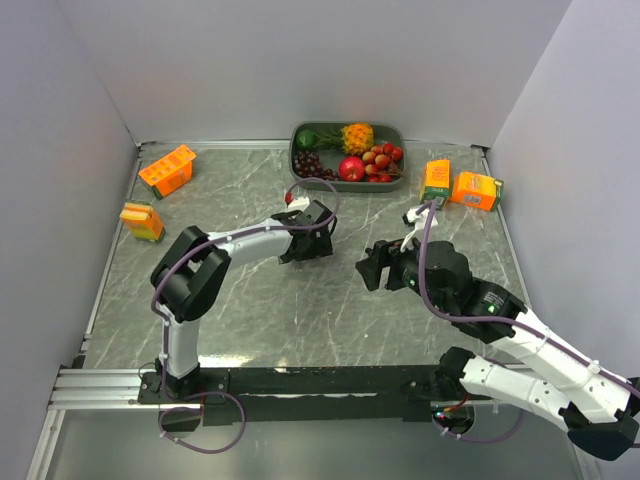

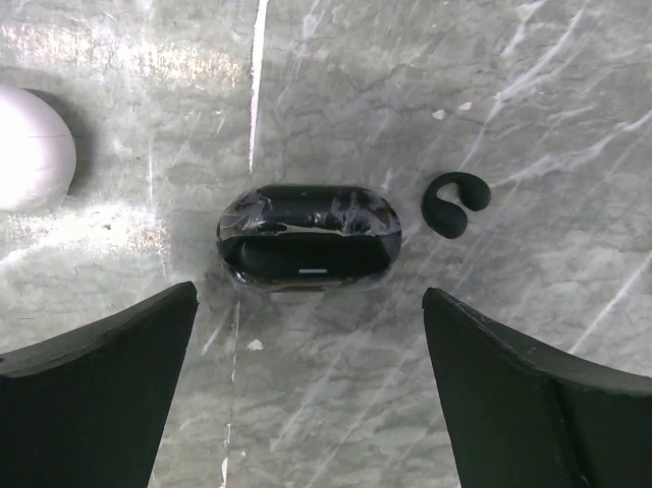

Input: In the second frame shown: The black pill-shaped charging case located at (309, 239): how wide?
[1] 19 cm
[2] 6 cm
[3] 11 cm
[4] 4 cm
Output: [4] 4 cm
